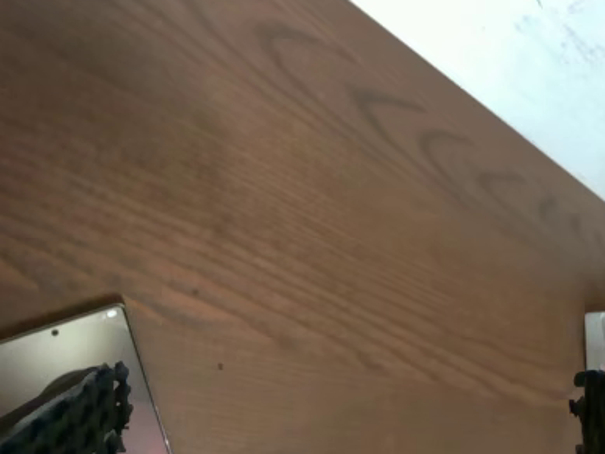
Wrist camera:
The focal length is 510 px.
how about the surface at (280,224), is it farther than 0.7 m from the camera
no
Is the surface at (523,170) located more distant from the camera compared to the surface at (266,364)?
yes
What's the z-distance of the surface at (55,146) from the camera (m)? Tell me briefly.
0.325 m or so.
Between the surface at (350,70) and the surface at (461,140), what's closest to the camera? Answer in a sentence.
The surface at (350,70) is the nearer one.
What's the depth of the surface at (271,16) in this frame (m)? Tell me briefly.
Estimated at 0.446 m.
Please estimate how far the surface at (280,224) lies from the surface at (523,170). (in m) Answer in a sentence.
My estimate is 0.405 m.
